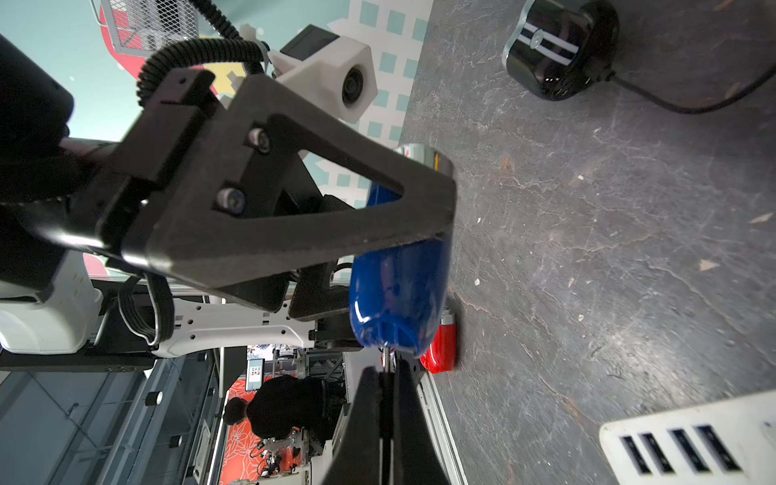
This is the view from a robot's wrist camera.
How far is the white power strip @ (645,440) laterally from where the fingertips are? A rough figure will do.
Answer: 0.11 m right
